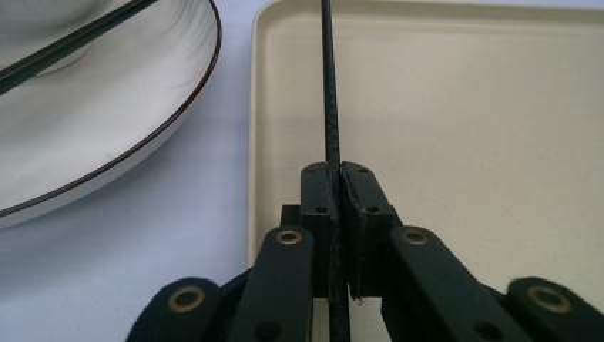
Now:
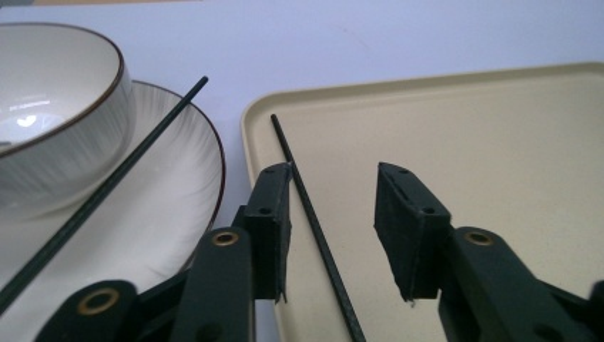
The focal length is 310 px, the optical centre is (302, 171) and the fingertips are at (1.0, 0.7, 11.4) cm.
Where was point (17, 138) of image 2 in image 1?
out of view
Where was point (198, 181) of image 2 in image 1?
[186, 74]
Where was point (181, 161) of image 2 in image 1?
[175, 50]
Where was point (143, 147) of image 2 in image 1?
[124, 12]
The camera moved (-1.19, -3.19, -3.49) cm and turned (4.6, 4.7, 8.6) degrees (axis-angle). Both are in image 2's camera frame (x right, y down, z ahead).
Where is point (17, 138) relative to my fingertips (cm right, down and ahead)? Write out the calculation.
In image 1: out of view, so can't triangulate
Estimated depth ≈ 17.3 cm
Right of the camera = (x - centre x) · depth / focal length = (17 - 302) · 17.3 / 310 = -15.9 cm
Down from the camera = (y - centre y) · depth / focal length = (138 - 171) · 17.3 / 310 = -1.8 cm
From the fingertips = (right, down, depth) - fingertips = (-15.9, -1.8, 17.3) - (1.0, 0.7, 11.4) = (-16.9, -2.5, 5.9) cm
Between the fingers? no
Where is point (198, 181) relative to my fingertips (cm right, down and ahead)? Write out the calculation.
In image 1: (186, 74)
Lens distortion: small
Corrected for the turn = (186, 74) rotated by (-4.6, -4.7, -8.6) degrees = (147, 118)
Shift in y = 118 - 181 = -63 px
Pixels from centre = 118 - 171 = -53 px
Depth = (focal length · move down - pixels from centre · move ahead) / shift = (310 · (-3.19) - (-53) · (-3.49)) / (-63) = (-988.9 - 184.97) / (-63) = -1173.87 / (-63) = 18.6 cm
Right of the camera = (x - centre x) · depth / focal length = (198 - 302) · 18.6 / 310 = -6.2 cm
Down from the camera = (y - centre y) · depth / focal length = (181 - 171) · 18.6 / 310 = 0.6 cm
From the fingertips = (right, down, depth) - fingertips = (-6.2, 0.6, 18.6) - (1.0, 0.7, 11.4) = (-7.2, -0.1, 7.2) cm
Between the fingers? no
